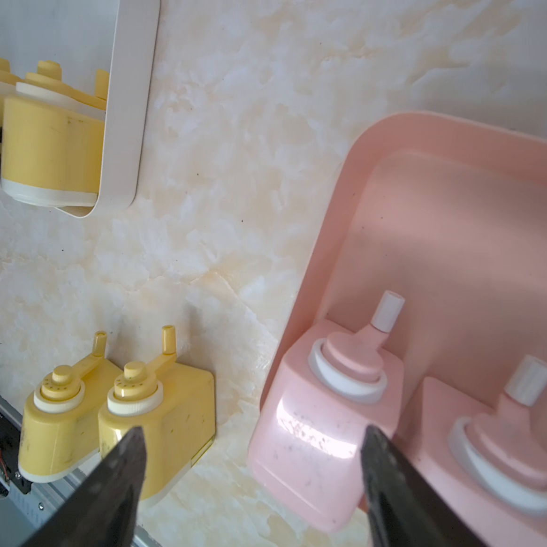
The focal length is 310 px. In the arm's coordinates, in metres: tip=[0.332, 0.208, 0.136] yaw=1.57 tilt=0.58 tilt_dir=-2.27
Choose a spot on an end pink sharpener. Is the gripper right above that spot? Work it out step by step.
End pink sharpener: pixel (339, 378)
Going straight down, the gripper lands at: (302, 386)
Error right in the picture ~ 0.015 m
Error up in the picture ~ 0.005 m
Picture right, in the arm's axes = (cos(yaw), sin(yaw)) = (cos(1.57), sin(1.57)) = (0.001, 1.000)
Picture up, in the arm's axes = (-sin(yaw), cos(yaw)) = (-1.000, 0.001)
Move = error right * picture right + error up * picture up = 0.015 * (0.001, 1.000) + 0.005 * (-1.000, 0.001) = (-0.005, 0.015) m
Goal = tip + move = (0.332, 0.208) + (-0.005, 0.015) = (0.327, 0.223) m
Distance to move = sqrt((-0.005)**2 + 0.015**2) = 0.016 m
Lined up (within 0.02 m)? 0.016 < 0.02, so yes
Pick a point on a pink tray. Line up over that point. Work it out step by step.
Pink tray: pixel (543, 247)
Going straight down, the gripper lands at: (302, 386)
Error right in the picture ~ 0.096 m
Error up in the picture ~ 0.055 m
Picture right, in the arm's axes = (cos(yaw), sin(yaw)) = (cos(1.57), sin(1.57)) = (0.001, 1.000)
Picture up, in the arm's axes = (-sin(yaw), cos(yaw)) = (-1.000, 0.001)
Move = error right * picture right + error up * picture up = 0.096 * (0.001, 1.000) + 0.055 * (-1.000, 0.001) = (-0.055, 0.096) m
Goal = tip + move = (0.332, 0.208) + (-0.055, 0.096) = (0.277, 0.304) m
Distance to move = sqrt((-0.055)**2 + 0.096**2) = 0.111 m
Lined up already (within 0.02 m)? 0.111 >= 0.02, so no
